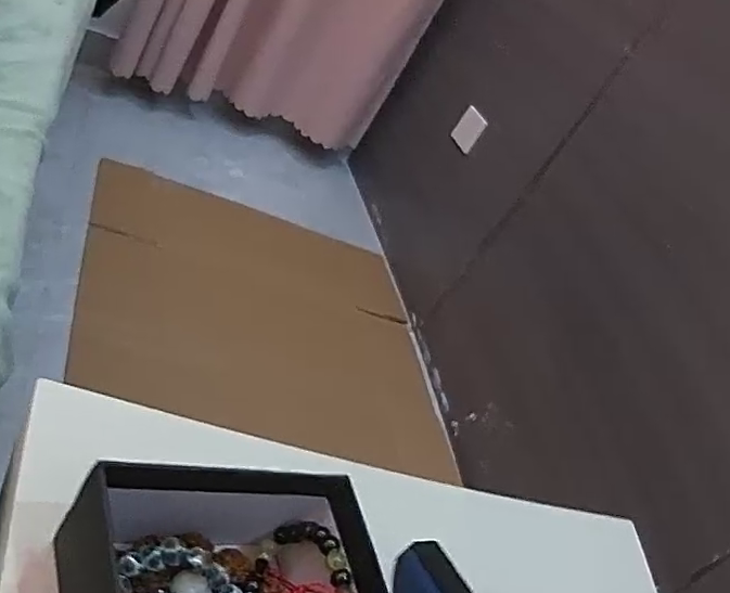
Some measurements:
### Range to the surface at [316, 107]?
~1.68 meters

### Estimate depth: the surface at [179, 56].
~1.46 meters

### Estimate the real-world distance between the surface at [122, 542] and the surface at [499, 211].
~1.14 meters

